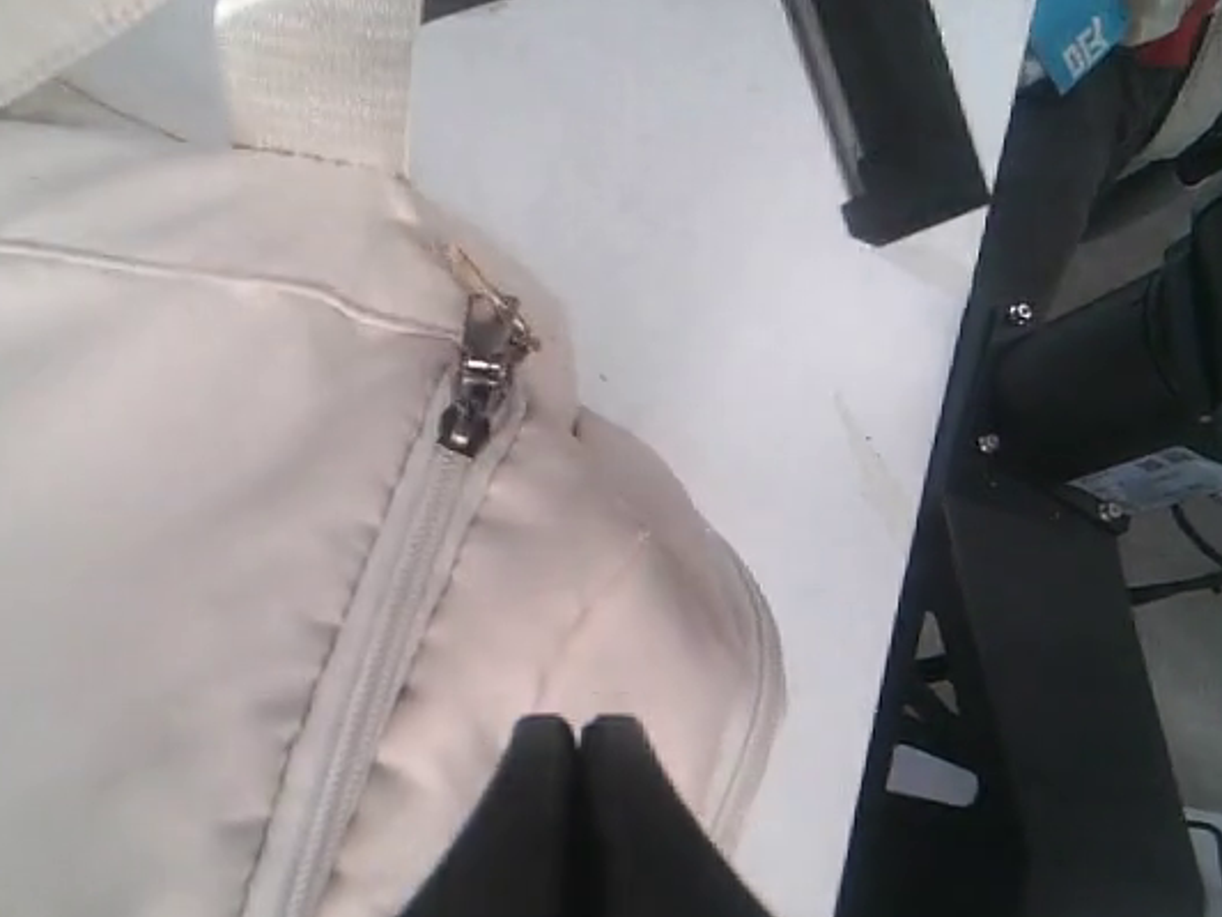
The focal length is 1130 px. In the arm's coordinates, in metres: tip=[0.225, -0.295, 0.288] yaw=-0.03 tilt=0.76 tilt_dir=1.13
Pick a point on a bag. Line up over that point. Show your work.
Bag: at (219, 610)
Spot straight below the gripper: (265, 852)
Offset right in the picture ≈ -0.026 m
Offset up in the picture ≈ 0.056 m
Picture right, in the arm's axes = (cos(yaw), sin(yaw)) = (cos(-0.03), sin(-0.03)) = (1.000, -0.030)
Picture up, in the arm's axes = (-sin(yaw), cos(yaw)) = (0.030, 1.000)
Move = offset right · picture right + offset up · picture up = -0.026 · (1.000, -0.030) + 0.056 · (0.030, 1.000) = (-0.024, 0.057) m
New position = tip + move = (0.225, -0.295) + (-0.024, 0.057) = (0.201, -0.238) m
Distance to move = √((-0.024)² + 0.057²) = 0.062 m
Lined up before moving (within 0.02 m)? 0.062 ≥ 0.02, so no
